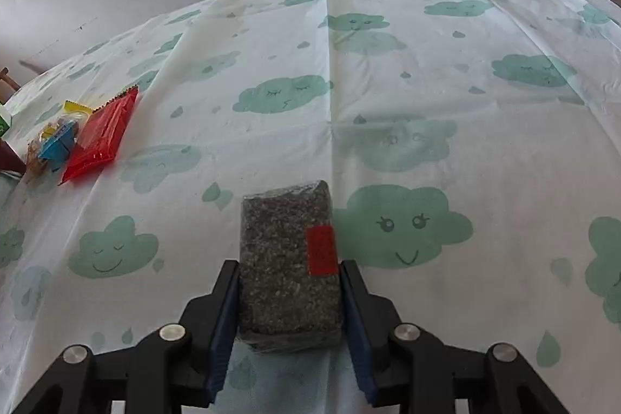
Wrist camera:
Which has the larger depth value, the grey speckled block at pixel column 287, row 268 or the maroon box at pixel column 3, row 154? The maroon box
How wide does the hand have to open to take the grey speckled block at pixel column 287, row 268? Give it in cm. 3 centimeters
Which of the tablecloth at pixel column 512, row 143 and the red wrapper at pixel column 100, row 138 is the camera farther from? The red wrapper
